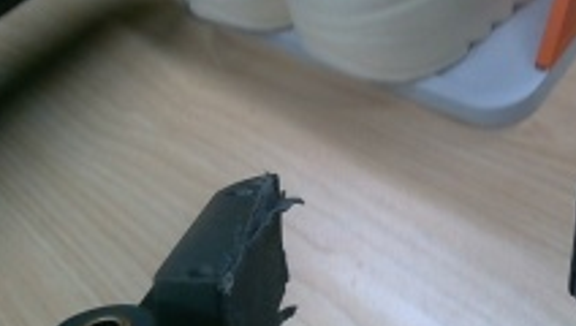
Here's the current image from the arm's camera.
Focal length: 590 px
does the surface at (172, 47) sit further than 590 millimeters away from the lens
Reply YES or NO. NO.
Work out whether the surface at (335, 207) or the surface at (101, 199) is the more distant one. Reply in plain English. The surface at (101, 199) is further away.
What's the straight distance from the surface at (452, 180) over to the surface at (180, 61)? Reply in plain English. About 184 millimeters, straight-line.
